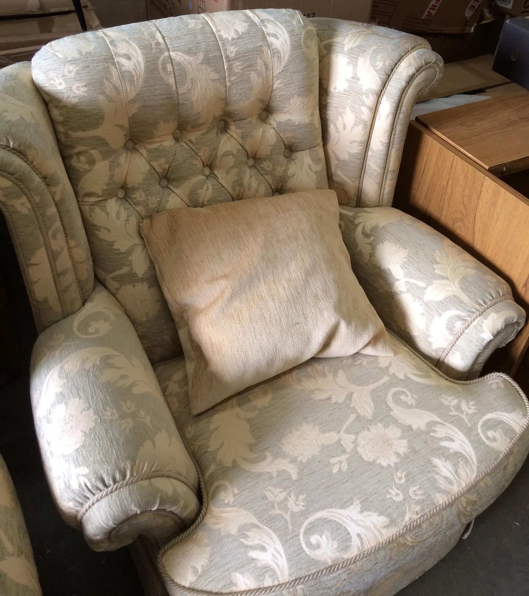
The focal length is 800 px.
The breadth of the armchair arm at (x=109, y=431) is about 0.2 metres.
Relative to the camera, the beige throw pillow sits at a depth of 1.4 metres.
For the beige throw pillow, the width is 0.4 metres.
The armchair arm at (x=109, y=431) sits 1.3 metres from the camera.
